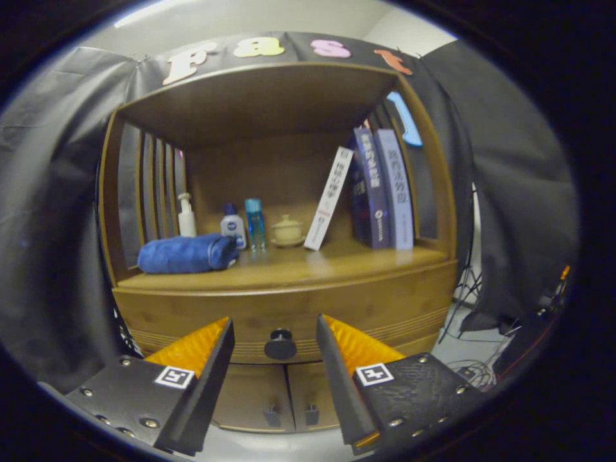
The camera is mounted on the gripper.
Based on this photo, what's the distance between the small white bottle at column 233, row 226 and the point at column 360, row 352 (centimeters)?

47.1 cm

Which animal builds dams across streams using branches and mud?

Beavers build dams out of branches and mud.

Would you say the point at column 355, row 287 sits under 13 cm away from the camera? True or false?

false

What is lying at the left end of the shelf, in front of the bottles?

It's a rolled-up blue towel or cloth.

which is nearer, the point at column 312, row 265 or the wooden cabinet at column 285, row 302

the wooden cabinet

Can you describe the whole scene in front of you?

I'm facing a wooden cabinet with an open shelf holding a rolled blue cloth, a few bottles, a small lidded pot and some books. Dark fabric hangs around the cabinet, and colourful letters are fixed above it. My two gripper fingers, with orange inner parts and black-and-white markers, reach in from the bottom.

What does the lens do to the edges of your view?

Fisheye curving, with dark corners.

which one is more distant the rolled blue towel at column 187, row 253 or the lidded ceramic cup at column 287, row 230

the lidded ceramic cup

